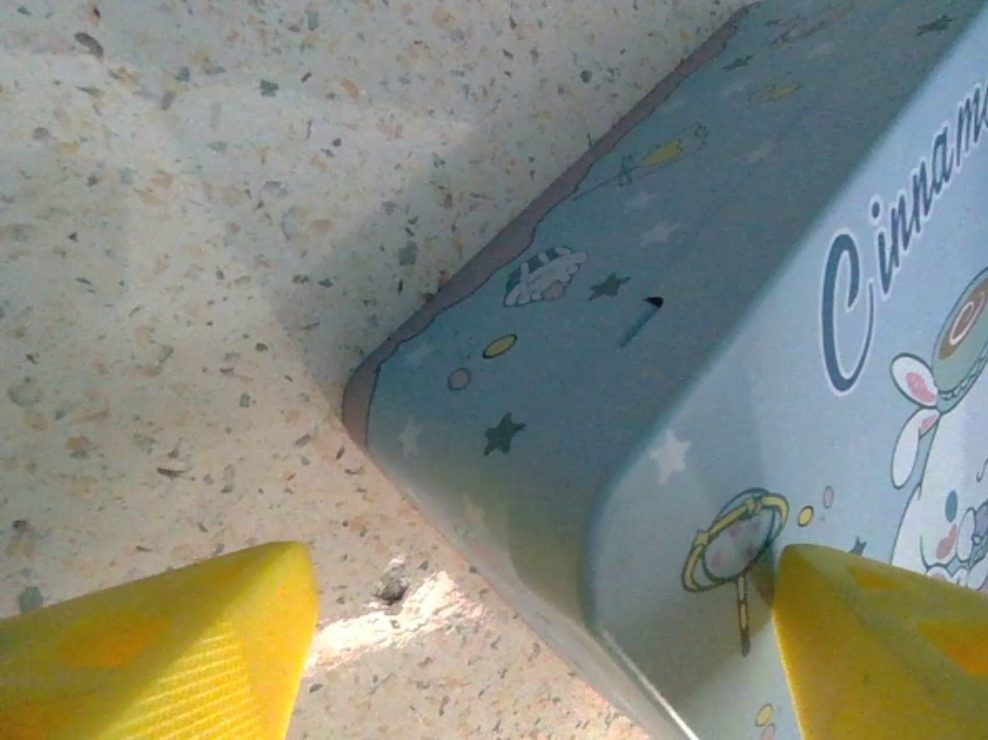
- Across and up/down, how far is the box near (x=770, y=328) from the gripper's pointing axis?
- It's 0.029 meters right and 0.036 meters up in the gripper's frame.
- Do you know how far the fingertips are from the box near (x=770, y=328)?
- The gap is 0.047 meters.
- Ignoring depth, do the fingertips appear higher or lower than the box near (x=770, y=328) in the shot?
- In the shot, the fingertips appear lower than the box near (x=770, y=328).
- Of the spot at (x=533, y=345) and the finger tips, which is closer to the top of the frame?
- The spot at (x=533, y=345) is nearer the top of the frame than the finger tips.
